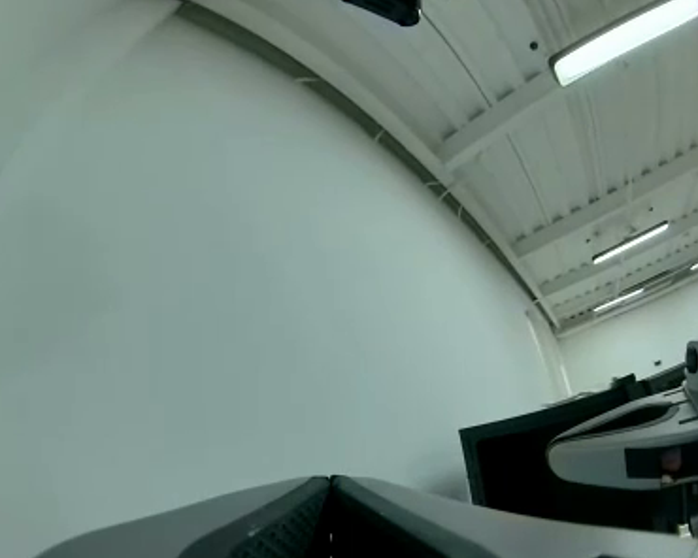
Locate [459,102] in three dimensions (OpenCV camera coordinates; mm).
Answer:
(857, -1401, 2087)

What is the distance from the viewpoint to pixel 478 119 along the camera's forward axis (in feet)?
7.231

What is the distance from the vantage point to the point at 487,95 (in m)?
2.028

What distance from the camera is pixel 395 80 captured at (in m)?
1.899

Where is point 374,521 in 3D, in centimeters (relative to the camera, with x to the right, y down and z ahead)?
(0.9, 7.3, 6.7)

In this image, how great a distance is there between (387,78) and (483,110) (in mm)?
849

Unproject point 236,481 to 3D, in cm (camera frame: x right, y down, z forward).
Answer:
(-19.1, 34.0, 38.3)

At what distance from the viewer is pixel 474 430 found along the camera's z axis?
603 mm

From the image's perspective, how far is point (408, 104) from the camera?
2.073 meters

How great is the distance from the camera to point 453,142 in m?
2.334

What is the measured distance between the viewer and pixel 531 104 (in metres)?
1.923

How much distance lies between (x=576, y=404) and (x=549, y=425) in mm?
72

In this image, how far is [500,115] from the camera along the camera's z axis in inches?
81.82

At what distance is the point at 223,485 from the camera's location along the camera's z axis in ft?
1.197
